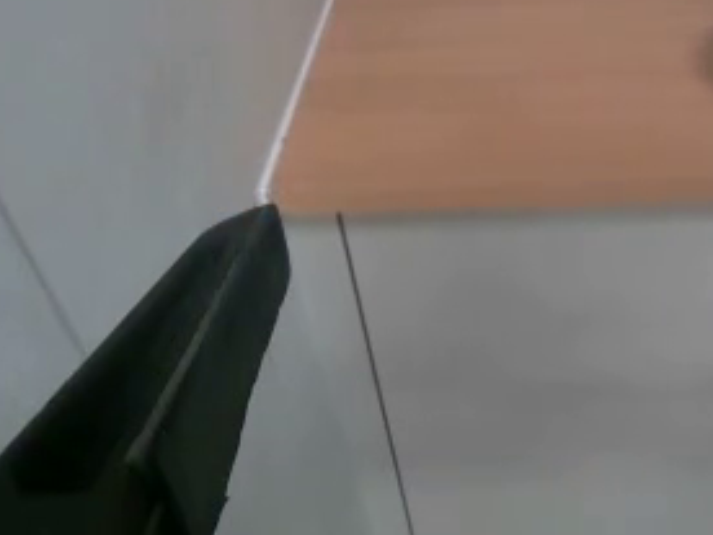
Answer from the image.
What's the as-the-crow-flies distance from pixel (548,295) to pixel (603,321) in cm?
4.5
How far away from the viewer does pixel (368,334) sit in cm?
55.3
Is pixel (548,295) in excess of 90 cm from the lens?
no
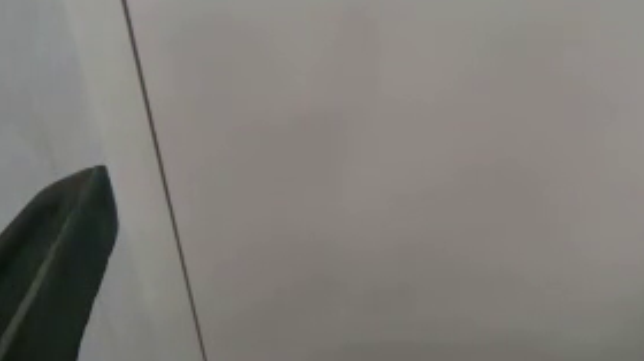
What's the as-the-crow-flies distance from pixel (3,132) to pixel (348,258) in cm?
27.5
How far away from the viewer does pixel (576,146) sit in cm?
48.3
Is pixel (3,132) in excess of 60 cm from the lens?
no
